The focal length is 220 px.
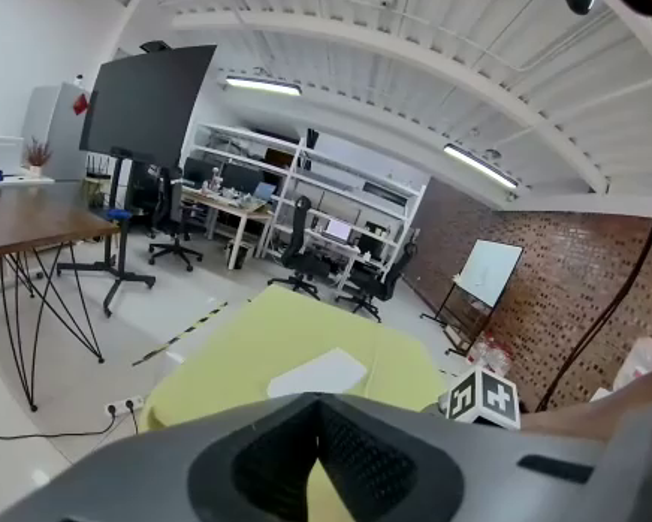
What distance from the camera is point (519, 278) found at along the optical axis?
9.071ft

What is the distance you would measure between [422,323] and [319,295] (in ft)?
6.372

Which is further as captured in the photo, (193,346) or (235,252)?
(235,252)

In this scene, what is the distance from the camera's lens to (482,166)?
2673 millimetres

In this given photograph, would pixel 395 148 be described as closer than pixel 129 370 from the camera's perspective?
No

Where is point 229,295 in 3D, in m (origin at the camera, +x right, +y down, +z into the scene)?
(-0.934, 0.323, 2.052)

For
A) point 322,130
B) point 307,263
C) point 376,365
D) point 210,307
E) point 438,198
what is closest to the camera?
point 376,365

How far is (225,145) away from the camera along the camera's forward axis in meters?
4.092

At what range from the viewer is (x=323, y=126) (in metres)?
3.698

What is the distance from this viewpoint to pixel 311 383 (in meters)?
0.345

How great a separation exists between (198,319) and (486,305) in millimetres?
3462

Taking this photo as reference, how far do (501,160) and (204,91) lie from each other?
4900 mm

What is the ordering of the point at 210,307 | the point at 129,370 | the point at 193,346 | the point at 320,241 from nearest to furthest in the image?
the point at 129,370
the point at 193,346
the point at 210,307
the point at 320,241

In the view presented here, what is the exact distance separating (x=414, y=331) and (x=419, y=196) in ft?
6.511

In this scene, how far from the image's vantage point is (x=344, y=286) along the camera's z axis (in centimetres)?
359.2

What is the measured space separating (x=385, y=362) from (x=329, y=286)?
9.435ft

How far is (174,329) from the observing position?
129.4 cm

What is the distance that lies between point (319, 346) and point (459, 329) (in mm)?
3760

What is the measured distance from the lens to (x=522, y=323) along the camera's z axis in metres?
2.396

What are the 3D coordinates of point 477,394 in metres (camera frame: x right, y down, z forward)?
(0.166, 0.138, 0.193)

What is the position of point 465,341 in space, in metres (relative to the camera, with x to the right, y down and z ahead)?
(2.142, 1.178, 3.007)

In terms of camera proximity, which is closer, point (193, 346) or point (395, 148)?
point (193, 346)

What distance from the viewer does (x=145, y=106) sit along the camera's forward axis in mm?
980
